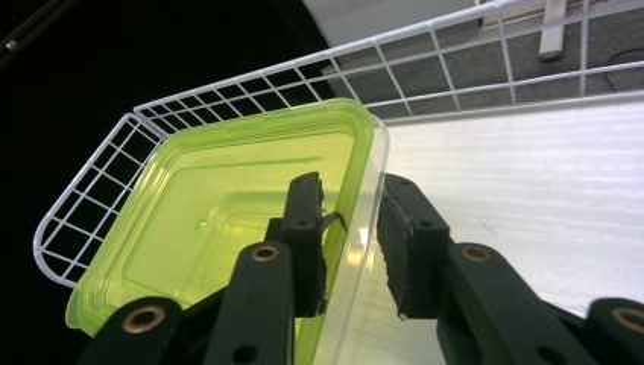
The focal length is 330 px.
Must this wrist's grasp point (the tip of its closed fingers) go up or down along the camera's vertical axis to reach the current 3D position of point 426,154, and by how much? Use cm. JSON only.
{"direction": "up", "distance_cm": 2.0}

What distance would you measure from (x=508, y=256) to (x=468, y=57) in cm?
149.4

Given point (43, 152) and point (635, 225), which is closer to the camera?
point (635, 225)

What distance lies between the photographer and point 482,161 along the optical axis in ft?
0.47

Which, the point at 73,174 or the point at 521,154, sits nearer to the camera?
the point at 521,154

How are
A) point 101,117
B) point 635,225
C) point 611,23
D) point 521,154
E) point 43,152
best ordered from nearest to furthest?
point 635,225 < point 521,154 < point 43,152 < point 101,117 < point 611,23

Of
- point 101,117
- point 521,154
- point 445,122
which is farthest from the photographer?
point 101,117

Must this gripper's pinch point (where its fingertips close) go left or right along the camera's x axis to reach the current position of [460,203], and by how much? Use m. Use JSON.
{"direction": "right", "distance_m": 0.050}

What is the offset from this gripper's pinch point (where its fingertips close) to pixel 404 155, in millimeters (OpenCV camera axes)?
(34, -20, 56)

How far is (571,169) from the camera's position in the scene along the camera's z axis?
0.403 ft

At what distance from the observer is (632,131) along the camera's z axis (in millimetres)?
119

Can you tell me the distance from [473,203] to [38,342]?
126.3cm

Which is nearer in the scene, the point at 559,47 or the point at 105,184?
the point at 105,184

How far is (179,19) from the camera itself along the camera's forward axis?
1.20m

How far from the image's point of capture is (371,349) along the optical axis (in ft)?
0.41

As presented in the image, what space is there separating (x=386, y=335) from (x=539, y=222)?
0.07 m

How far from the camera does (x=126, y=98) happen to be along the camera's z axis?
3.562ft

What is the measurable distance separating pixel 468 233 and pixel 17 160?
3.775 ft

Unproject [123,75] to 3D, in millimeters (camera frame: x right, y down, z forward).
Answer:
(-646, -349, 1073)

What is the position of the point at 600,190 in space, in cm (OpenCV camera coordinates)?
(9.7, 0.3, 11.4)

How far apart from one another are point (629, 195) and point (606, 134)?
0.03 m

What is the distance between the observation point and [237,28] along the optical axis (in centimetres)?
136.6

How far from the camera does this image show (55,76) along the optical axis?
93.3 cm

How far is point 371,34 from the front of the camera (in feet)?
5.67

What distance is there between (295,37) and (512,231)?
161.4 centimetres

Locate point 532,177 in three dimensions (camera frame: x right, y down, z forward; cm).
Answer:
(8.3, -0.2, 12.9)

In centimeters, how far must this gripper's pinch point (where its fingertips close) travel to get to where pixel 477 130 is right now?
8.3
